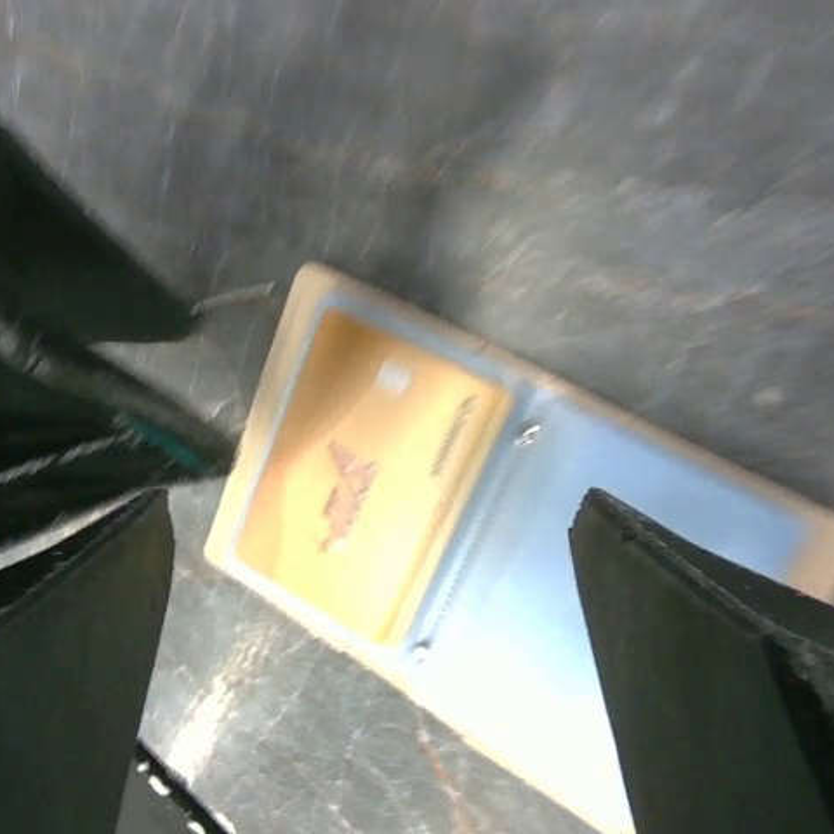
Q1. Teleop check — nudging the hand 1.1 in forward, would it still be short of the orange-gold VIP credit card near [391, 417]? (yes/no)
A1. yes

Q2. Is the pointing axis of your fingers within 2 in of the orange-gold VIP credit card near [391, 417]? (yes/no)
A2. yes

